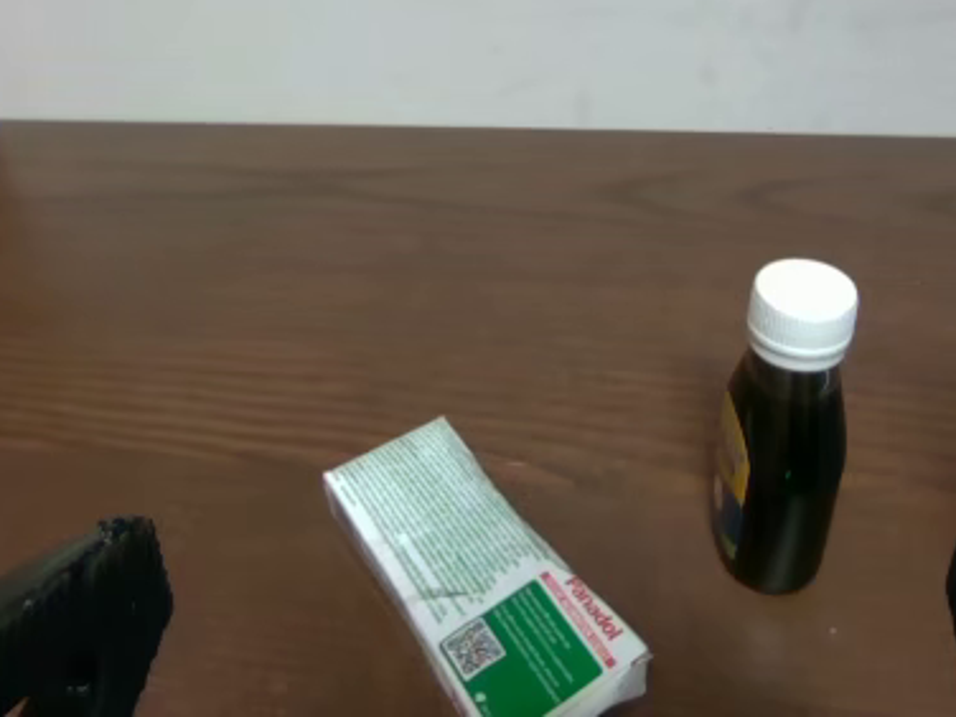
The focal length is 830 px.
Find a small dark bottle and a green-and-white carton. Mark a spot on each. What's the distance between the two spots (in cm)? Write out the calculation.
Small dark bottle: pixel (781, 428), depth ≈ 24.2 cm
Green-and-white carton: pixel (535, 652), depth ≈ 22.8 cm
Difference across the image ≈ 9.4 cm
Depth difference = 24.2 - 22.8 = 1.4 cm
Total distance = √(difference across the image² + depth difference²) = √(9.4² + 1.4²) = 9.5 cm
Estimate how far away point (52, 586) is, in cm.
7.9
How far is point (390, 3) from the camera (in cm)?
57.7
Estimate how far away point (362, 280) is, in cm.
44.9
